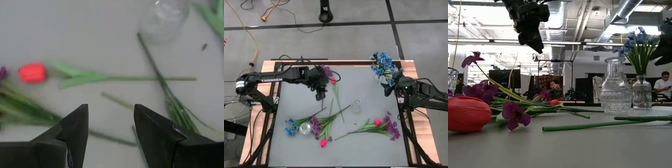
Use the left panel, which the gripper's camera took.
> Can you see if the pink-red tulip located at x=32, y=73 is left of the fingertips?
Yes.
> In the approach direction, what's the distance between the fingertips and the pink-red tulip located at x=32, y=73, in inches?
Looks like 6.1 in.
